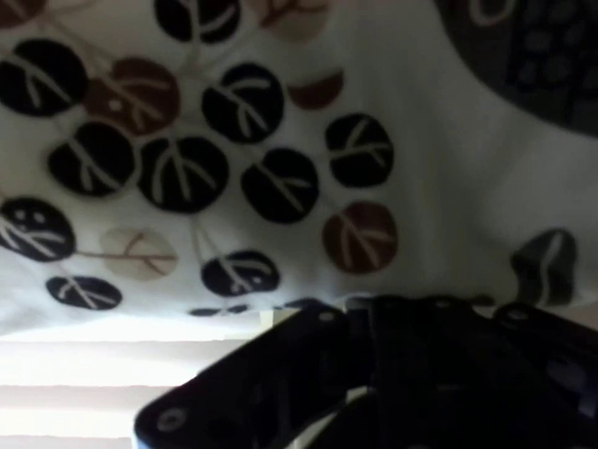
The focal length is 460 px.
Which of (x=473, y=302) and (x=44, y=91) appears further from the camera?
(x=473, y=302)

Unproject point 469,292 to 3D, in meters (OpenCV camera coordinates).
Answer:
(0.048, 0.019, 0.128)

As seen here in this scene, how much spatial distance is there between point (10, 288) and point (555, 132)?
0.151m

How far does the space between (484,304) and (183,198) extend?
8.9 centimetres

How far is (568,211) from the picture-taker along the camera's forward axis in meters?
0.122

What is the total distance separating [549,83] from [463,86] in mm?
21

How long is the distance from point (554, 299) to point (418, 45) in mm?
82

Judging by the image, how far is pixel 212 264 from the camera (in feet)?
0.399

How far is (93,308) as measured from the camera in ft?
0.439

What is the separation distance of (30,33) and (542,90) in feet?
0.413

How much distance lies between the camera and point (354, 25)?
0.112m

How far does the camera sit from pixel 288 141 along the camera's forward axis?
0.117 metres

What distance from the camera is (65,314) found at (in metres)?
0.136

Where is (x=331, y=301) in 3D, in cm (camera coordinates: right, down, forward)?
(0.9, 2.2, 13.0)

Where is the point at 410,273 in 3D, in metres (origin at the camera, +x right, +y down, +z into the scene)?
(0.031, 0.014, 0.126)

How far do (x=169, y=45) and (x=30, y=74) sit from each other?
0.032m

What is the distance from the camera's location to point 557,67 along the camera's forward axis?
0.377 ft

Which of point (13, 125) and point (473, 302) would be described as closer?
point (13, 125)

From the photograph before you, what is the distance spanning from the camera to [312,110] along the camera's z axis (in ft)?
0.378

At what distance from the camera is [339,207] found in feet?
0.397
